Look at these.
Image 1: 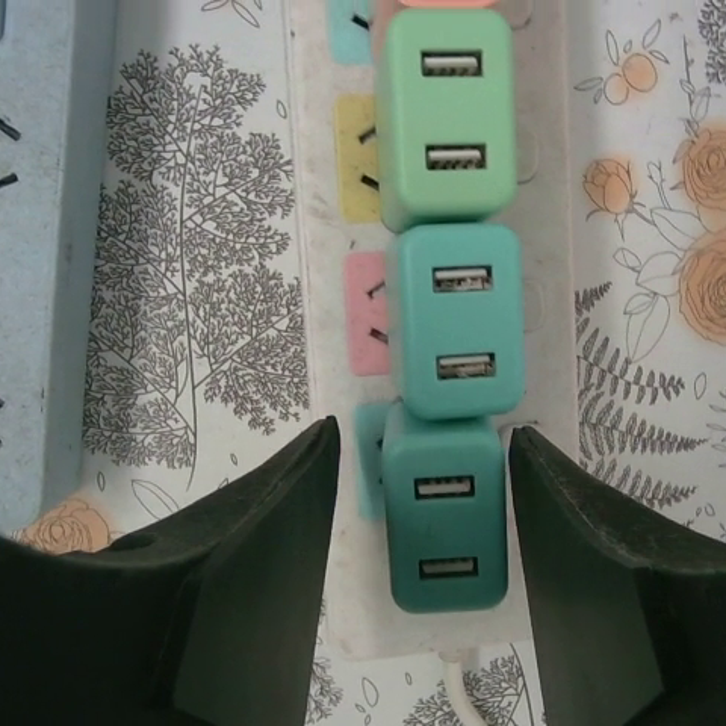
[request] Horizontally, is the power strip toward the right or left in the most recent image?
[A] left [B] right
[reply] A
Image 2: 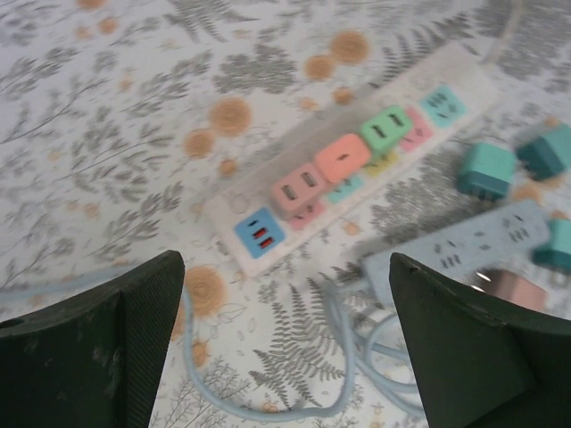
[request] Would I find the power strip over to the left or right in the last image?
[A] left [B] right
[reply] B
